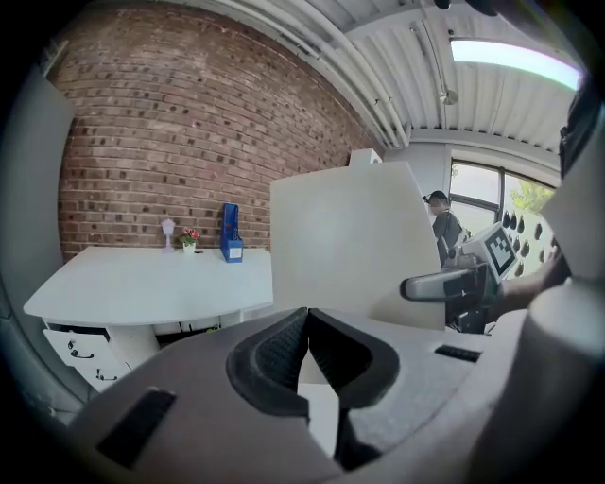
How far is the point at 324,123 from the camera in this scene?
1.149 meters

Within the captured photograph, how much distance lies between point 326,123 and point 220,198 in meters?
1.210

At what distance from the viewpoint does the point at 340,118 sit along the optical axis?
49.54 inches

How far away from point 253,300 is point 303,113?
1408mm

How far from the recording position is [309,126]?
3.479 feet

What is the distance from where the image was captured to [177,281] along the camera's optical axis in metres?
0.450

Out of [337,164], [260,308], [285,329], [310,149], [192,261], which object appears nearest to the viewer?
[285,329]

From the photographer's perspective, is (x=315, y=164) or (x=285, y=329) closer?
(x=285, y=329)

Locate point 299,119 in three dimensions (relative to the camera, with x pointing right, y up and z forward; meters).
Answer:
(-0.037, 1.004, 0.981)

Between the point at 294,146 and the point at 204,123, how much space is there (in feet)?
2.226

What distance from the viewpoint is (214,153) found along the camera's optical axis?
2.311 ft

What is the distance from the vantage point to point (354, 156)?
1402 millimetres

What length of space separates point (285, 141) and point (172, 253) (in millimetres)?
1085

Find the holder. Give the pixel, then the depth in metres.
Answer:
[231,233], 0.870 metres

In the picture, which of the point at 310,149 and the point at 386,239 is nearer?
the point at 386,239

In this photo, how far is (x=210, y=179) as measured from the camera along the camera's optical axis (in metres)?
0.740

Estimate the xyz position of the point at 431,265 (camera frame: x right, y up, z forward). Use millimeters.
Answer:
(164, -33, 146)

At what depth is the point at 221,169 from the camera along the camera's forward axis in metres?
0.767
